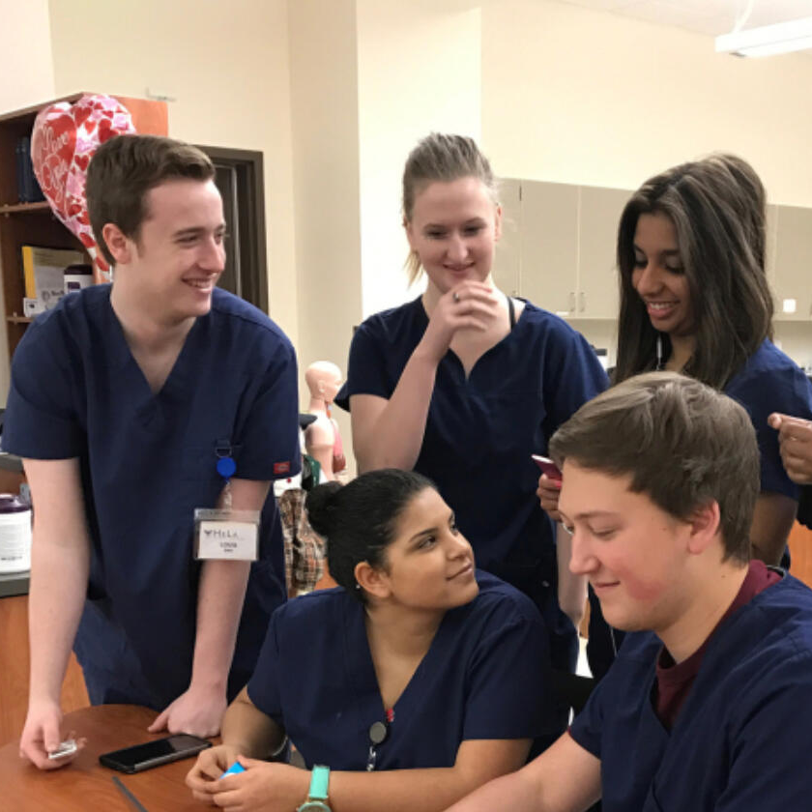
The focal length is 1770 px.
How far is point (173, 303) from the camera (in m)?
2.049
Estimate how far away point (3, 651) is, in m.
2.911
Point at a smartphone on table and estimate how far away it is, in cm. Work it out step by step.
Location: (154, 753)
Edge pixels: (101, 764), (211, 741)
Span in pixels = √((211 − 101)² + (764 − 741)²) = 112 px
Actual span ≈ 12.7 cm
Depth = focal length × actual span / span in pixels = 1770 × 12.7 / 112 = 200.7 cm
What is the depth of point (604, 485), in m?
1.571
